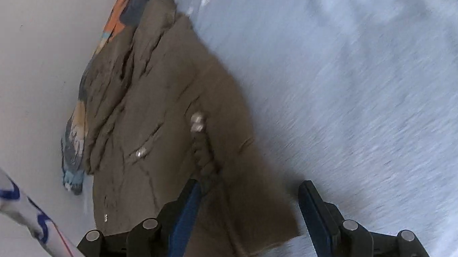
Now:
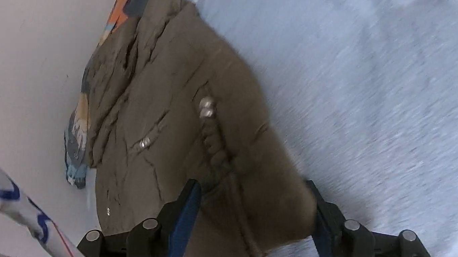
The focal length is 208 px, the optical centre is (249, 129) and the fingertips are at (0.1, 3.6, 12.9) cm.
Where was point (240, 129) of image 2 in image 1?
[227, 143]
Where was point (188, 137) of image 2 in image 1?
[181, 147]
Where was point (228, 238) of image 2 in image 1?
[218, 241]
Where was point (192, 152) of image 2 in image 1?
[186, 162]
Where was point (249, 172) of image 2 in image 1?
[234, 183]
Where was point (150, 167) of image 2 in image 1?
[145, 176]
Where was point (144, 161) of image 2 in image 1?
[140, 170]
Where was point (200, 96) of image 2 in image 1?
[192, 110]
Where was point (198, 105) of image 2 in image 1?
[190, 120]
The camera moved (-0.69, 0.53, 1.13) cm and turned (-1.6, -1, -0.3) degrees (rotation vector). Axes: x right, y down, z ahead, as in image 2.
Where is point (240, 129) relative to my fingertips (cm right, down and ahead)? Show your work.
Match in image 1: (227, 143)
Lens distortion: small
Without the rotation = (227, 143) rotated by (1.6, 1, 0.3) degrees = (231, 137)
Disparity in x = 231 - 240 = -9 px, too small to triangulate
Depth ≈ 12.7 cm
Right of the camera = (x - centre x) × depth / focal length = (240 - 249) × 12.7 / 208 = -0.5 cm
Down from the camera = (y - centre y) × depth / focal length = (129 - 129) × 12.7 / 208 = 0.0 cm
From the fingertips = (right, down, depth) - fingertips = (-0.5, 0.0, 12.7) - (0.1, 3.6, 12.9) = (-0.6, -3.6, -0.2) cm
Between the fingers? no
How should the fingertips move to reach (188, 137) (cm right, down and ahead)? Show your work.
Match in image 1: (181, 147)
Lens distortion: small
Without the rotation = (181, 147) rotated by (1.6, 1, 0.3) degrees = (185, 141)
Disparity in y = 141 - 137 = 4 px, too small to triangulate
Depth ≈ 16.0 cm
Right of the camera ≈ -4.9 cm
Down from the camera ≈ 0.6 cm
From the fingertips = (right, down, depth) - fingertips = (-4.9, 0.6, 16.0) - (0.1, 3.6, 12.9) = (-5.0, -3.0, 3.1) cm
Between the fingers? no
